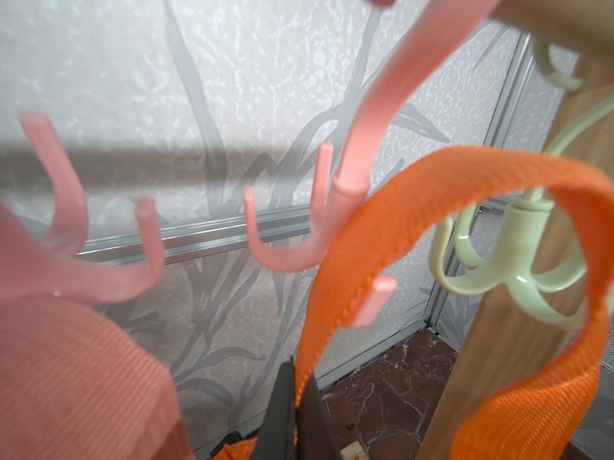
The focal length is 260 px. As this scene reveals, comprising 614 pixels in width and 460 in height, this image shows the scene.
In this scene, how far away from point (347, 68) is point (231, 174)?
202 mm

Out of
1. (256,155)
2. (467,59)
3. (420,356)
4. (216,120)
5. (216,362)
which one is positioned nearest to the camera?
(216,120)

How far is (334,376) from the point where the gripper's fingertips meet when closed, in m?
0.565

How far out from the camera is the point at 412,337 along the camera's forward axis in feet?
2.317

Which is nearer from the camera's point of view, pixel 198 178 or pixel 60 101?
pixel 60 101

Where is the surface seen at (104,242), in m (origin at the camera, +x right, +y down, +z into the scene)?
(-0.200, 0.011, 0.246)

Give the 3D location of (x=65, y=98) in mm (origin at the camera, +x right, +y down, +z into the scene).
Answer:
(-199, -102, 204)

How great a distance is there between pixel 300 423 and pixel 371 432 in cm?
53.4

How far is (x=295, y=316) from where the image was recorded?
0.477 m

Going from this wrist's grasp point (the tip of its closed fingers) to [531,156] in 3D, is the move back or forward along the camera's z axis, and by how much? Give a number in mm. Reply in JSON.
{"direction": "back", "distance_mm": 20}

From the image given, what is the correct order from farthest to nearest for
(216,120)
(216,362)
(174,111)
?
(216,362), (216,120), (174,111)

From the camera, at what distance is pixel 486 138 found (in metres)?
0.598

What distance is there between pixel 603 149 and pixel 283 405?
18.6 centimetres

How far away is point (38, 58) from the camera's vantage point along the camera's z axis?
188 millimetres

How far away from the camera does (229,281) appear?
36.6 cm

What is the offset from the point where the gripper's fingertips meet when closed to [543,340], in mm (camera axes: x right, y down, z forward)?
(151, 15, 72)

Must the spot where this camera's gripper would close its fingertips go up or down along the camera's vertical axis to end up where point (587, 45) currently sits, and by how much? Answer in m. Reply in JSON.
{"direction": "up", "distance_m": 0.104}

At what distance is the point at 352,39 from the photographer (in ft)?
1.084

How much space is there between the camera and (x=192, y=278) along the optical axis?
0.331 m

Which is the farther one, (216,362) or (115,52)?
(216,362)

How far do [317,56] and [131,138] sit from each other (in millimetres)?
226

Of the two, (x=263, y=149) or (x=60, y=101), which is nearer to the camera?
(x=60, y=101)

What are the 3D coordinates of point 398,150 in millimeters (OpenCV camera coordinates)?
(161, -133, 463)

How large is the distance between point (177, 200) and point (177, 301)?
0.130 metres

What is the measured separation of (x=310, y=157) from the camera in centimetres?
36.4

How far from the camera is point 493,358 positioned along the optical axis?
0.636 ft

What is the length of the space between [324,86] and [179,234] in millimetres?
248
